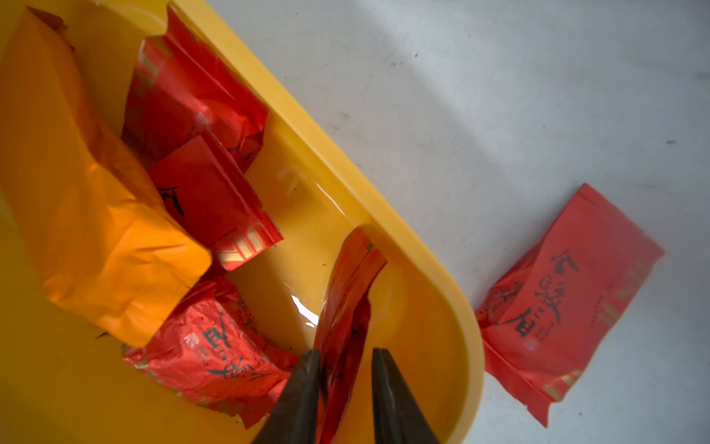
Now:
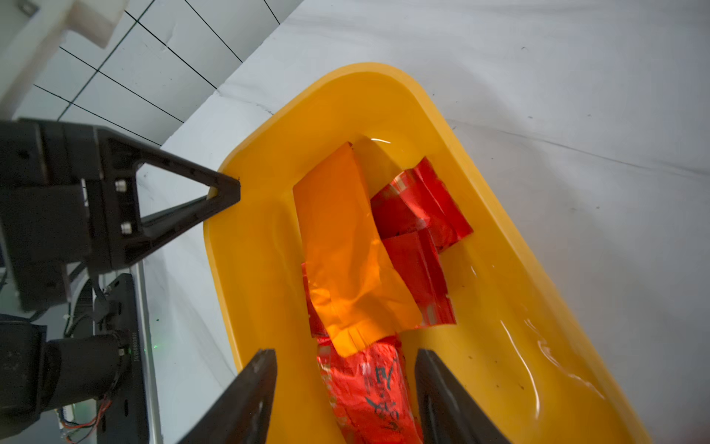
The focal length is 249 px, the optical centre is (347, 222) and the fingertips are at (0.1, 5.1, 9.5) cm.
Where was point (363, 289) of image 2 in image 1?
[110, 250]
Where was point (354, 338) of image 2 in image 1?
[141, 320]
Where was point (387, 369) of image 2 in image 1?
[219, 328]
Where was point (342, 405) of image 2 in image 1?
[188, 390]
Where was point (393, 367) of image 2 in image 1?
[223, 322]
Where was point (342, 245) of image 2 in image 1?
[65, 195]
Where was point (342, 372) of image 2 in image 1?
[165, 359]
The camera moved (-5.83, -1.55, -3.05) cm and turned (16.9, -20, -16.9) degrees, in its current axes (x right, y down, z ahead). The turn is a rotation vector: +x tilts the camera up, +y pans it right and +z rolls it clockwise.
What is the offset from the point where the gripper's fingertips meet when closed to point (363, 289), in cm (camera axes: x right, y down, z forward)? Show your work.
In image 1: (110, 250)
Lens distortion: small
Without the rotation = (110, 250) rotated by (-16.9, 20, 16.9) degrees = (225, 265)
Parallax in x = 225 - 363 = -138 px
Pixels from centre = 225 - 347 = -122 px
Depth = (focal length · move right - pixels from centre · move ahead) / parallax = (249 · (-5.83) - (-122) · (-3.05)) / (-138) = (-1451.67 - 372.1) / (-138) = -1823.77 / (-138) = 13.2 cm
Right of the camera ≈ 0.9 cm
Down from the camera ≈ 3.4 cm
Offset = (right, down, depth) - fingertips = (0.9, 3.4, 13.2) - (0.1, 5.1, 9.5) = (0.8, -1.7, 3.7) cm
Between the fingers? no
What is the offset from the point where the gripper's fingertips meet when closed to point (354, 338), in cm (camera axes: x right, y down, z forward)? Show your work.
In image 1: (141, 320)
Lens distortion: small
Without the rotation = (141, 320) rotated by (-16.9, 20, 16.9) degrees = (217, 334)
Parallax in x = 217 - 354 = -137 px
Pixels from centre = 217 - 347 = -130 px
Depth = (focal length · move right - pixels from centre · move ahead) / parallax = (249 · (-5.83) - (-130) · (-3.05)) / (-137) = (-1451.67 - 396.5) / (-137) = -1848.17 / (-137) = 13.5 cm
Right of the camera ≈ 0.4 cm
Down from the camera ≈ 5.9 cm
Offset = (right, down, depth) - fingertips = (0.4, 5.9, 13.5) - (0.1, 5.1, 9.5) = (0.3, 0.8, 4.0) cm
Between the fingers? no
